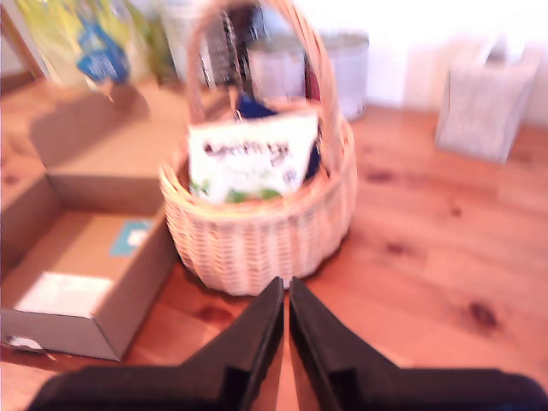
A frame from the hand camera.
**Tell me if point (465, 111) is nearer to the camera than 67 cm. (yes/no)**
yes

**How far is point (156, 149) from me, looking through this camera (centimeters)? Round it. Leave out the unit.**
53

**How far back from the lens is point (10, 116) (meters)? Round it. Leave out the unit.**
0.81

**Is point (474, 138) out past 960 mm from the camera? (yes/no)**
no

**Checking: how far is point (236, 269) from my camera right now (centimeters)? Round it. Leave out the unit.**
36

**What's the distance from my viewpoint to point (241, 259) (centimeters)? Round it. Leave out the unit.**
35

